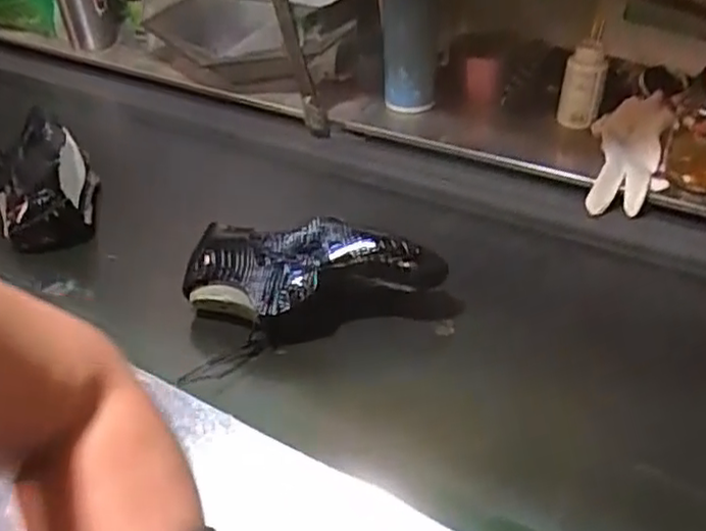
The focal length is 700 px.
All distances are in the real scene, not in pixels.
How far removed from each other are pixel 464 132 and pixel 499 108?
0.077m

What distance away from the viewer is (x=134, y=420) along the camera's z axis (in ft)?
1.067

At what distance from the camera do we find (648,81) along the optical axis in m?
0.900

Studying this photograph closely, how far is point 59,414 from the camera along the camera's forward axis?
0.933 ft

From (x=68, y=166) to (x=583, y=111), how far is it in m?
0.655

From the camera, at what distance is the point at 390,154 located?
910 mm

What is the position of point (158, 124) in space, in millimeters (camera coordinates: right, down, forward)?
(-285, -207, 1033)

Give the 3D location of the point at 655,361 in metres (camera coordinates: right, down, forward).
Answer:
(0.283, 0.090, 0.658)

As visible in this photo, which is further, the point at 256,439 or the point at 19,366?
the point at 256,439

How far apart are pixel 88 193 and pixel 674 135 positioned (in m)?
0.696

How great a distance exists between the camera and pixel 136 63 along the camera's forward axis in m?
1.093

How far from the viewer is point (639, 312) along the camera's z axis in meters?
0.692

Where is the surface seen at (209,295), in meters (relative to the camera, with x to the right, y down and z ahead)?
(-0.139, 0.029, 0.683)

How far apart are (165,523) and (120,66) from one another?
0.964 m

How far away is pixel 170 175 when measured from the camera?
3.534 ft

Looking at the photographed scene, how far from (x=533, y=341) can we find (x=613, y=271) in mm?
142

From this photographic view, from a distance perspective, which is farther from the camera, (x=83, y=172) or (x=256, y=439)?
(x=83, y=172)

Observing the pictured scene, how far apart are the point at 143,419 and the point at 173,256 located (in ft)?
2.905

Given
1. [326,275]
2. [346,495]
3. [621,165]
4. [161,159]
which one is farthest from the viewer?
[161,159]

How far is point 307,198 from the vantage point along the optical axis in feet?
3.155

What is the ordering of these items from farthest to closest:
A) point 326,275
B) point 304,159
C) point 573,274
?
point 304,159, point 573,274, point 326,275

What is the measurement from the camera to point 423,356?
2.189 ft

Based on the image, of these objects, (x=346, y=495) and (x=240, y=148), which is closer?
(x=346, y=495)
